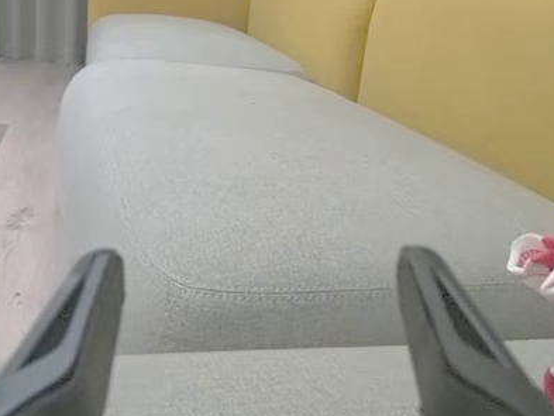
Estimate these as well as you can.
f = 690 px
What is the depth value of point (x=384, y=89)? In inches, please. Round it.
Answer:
Around 60 inches.
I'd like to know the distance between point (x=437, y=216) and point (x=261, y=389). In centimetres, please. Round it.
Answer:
Around 40 centimetres.
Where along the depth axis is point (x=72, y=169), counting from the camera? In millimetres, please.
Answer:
Around 992 millimetres.
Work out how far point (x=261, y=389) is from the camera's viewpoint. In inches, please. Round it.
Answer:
Around 13 inches.
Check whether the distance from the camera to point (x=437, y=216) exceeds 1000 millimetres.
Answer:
No.
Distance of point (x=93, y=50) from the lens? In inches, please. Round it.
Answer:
Around 80 inches.
